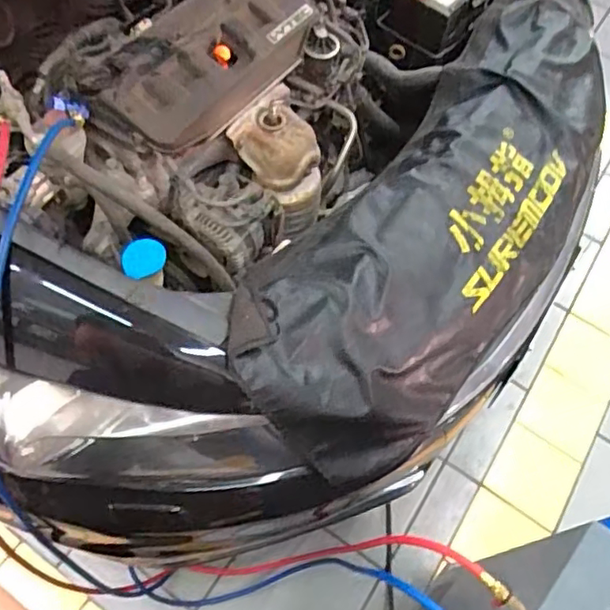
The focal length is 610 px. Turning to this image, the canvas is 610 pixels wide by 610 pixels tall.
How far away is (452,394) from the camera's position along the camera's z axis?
1.010 metres

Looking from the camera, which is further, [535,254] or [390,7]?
[390,7]

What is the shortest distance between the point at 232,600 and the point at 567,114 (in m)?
1.243

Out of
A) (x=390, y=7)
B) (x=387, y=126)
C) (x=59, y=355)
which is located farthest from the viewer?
(x=387, y=126)

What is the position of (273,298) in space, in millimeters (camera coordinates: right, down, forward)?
(-43, -10, 860)

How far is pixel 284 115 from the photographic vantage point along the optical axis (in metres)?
1.115

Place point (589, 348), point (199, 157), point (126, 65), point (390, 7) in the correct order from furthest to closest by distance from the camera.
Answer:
point (589, 348) → point (390, 7) → point (199, 157) → point (126, 65)

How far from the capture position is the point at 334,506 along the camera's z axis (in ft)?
3.275

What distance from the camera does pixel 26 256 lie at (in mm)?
798

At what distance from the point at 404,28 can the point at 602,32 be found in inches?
63.81

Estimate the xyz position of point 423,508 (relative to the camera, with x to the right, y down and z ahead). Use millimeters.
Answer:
(296, 507, 1538)

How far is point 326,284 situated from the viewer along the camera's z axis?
34.56 inches

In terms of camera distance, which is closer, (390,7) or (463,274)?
(463,274)

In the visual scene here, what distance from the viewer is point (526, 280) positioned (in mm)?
1014

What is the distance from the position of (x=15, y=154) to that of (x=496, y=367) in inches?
35.31

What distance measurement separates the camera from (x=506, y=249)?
0.980m

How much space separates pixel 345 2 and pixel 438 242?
59.7 centimetres

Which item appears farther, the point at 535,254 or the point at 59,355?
the point at 535,254

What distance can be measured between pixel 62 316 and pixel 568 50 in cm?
106.5

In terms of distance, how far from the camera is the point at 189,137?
3.366 feet

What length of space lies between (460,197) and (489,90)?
26.3 centimetres

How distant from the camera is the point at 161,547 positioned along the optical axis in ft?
3.129

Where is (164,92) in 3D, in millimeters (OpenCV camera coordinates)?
(-231, -350, 998)
